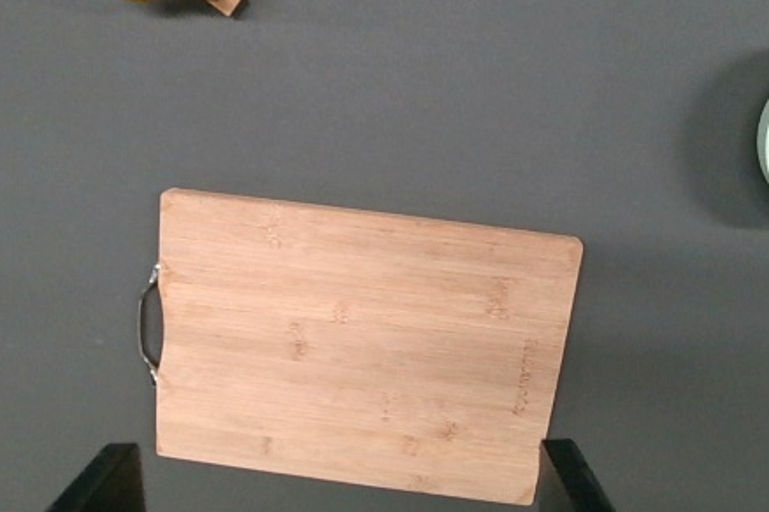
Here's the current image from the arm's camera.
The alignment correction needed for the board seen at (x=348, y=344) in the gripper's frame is 2.1 centimeters to the left and 6.6 centimeters down.
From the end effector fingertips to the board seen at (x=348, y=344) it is 39.1 centimeters.
